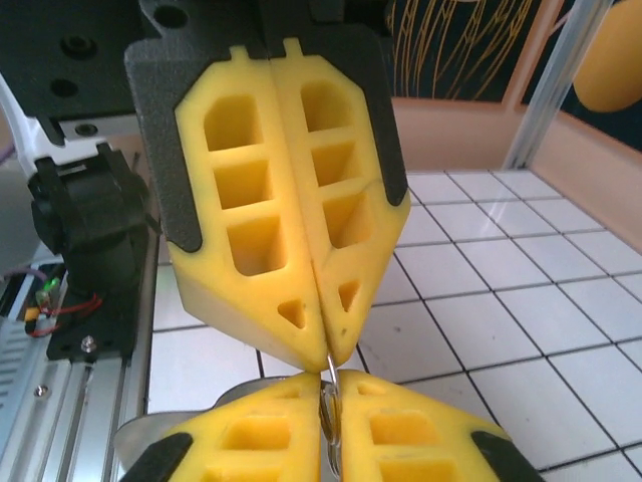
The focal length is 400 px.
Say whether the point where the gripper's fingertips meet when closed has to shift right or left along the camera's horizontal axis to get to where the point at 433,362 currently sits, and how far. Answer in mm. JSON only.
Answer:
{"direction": "right", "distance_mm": 113}

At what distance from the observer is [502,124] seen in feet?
2.650

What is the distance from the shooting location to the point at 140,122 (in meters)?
0.069

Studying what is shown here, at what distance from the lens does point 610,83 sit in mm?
677

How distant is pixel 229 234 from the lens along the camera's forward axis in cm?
7.5

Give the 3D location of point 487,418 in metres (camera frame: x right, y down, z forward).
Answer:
(0.152, 0.158, 0.359)

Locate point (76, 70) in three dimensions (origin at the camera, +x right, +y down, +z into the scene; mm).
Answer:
(-56, -40, 90)

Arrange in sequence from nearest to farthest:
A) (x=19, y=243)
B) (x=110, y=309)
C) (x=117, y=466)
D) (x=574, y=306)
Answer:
(x=117, y=466) < (x=110, y=309) < (x=19, y=243) < (x=574, y=306)

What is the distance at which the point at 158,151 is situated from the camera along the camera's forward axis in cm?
7.0

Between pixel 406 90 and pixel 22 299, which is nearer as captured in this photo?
pixel 22 299

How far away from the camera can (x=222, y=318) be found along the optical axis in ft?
0.268

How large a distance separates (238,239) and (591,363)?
1.583 ft

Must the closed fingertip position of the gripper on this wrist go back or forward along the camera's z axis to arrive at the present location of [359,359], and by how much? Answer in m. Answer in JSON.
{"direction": "forward", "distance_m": 0.299}

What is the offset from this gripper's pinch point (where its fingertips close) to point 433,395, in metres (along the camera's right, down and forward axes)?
(0.105, 0.107, 0.279)

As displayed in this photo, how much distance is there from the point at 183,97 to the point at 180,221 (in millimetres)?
23

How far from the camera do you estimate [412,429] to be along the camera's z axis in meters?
0.071

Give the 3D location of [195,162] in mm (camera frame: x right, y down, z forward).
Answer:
(-23, -15, 71)

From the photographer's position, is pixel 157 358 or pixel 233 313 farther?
pixel 157 358

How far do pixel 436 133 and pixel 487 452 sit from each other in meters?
0.790

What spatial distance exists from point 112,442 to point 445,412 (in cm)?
32.3

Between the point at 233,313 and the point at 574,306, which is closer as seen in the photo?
the point at 233,313

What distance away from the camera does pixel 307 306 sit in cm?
7.8

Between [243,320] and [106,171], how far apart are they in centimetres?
32.1

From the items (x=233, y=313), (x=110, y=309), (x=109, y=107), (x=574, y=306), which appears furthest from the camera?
(x=574, y=306)

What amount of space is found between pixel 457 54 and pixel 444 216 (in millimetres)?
303

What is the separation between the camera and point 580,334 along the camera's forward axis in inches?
17.93

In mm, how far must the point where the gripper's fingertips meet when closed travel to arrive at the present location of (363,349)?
321
